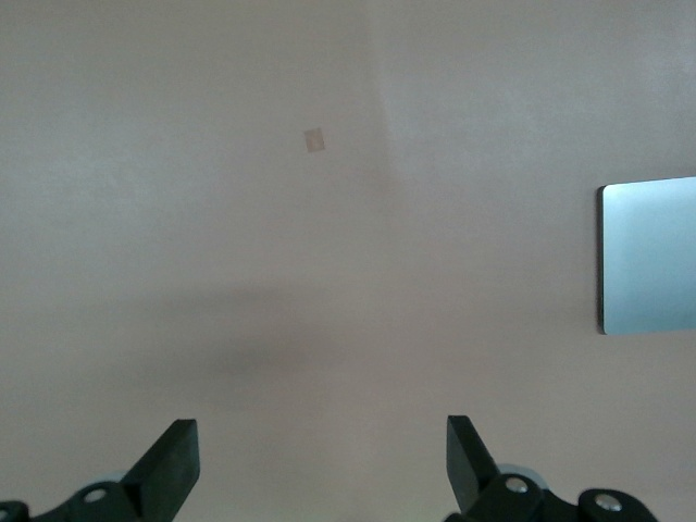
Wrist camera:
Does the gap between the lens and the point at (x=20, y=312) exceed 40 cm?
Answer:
Yes.
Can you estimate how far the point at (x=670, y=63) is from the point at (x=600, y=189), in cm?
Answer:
Somewhere around 17.4 cm.
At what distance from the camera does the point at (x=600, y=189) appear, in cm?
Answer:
56.5 cm from the camera.
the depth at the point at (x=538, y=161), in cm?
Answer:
Looks like 56.3 cm.
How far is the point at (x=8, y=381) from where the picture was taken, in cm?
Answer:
Its depth is about 65.0 cm.
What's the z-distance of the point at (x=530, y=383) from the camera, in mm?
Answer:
615 mm.
